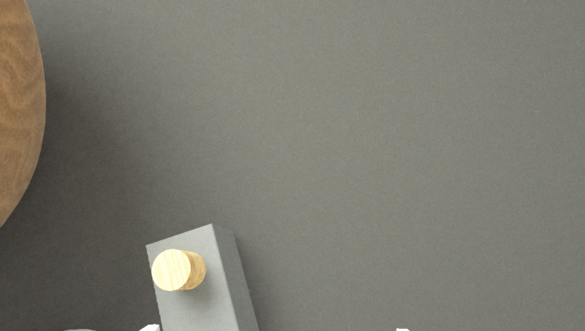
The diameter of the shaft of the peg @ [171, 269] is 1.7 cm.
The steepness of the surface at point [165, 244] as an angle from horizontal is 1°.
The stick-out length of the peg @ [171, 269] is 2.0 cm.
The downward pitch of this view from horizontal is 73°.
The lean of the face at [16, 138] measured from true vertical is 23°.
